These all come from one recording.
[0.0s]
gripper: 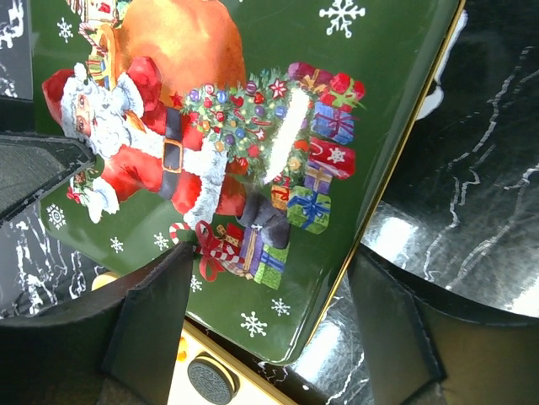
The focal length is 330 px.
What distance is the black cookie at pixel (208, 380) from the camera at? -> 10.6 inches.
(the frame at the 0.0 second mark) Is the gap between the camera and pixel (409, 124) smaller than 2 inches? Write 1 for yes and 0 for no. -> 0
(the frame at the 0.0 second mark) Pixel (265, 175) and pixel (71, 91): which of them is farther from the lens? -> Pixel (71, 91).
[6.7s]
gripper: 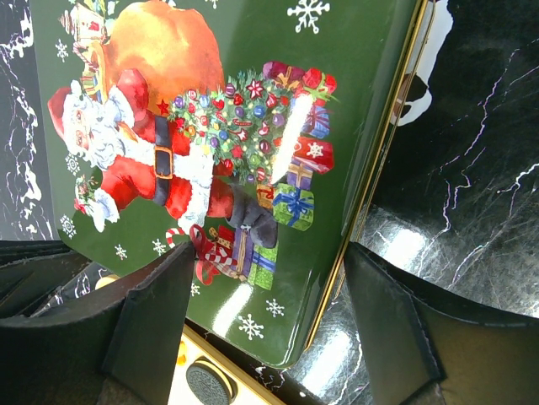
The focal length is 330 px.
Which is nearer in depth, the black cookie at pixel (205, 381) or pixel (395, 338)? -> Pixel (395, 338).
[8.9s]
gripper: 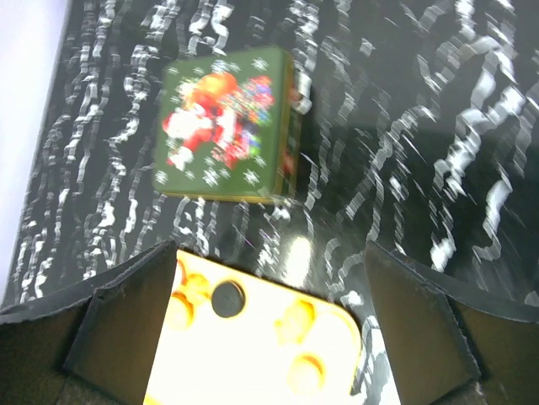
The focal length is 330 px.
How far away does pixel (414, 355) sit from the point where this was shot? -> 3.9 inches.
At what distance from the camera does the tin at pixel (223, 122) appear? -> 14.8 inches.
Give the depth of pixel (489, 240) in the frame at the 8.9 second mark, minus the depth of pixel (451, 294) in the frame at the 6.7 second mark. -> 8.9 inches.
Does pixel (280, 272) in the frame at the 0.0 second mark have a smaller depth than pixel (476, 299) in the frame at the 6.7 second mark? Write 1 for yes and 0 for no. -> 1
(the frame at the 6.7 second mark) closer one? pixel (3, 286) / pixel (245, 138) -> Pixel (245, 138).
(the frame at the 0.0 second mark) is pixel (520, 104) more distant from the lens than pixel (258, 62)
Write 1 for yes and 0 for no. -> 1
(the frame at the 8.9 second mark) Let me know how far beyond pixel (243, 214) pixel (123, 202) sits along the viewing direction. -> 3.7 inches.
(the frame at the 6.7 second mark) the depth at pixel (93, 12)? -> 5.2 inches.
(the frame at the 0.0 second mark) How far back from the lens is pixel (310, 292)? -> 5.0 inches.
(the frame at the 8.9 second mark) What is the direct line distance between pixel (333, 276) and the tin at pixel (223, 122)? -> 8.4 inches.
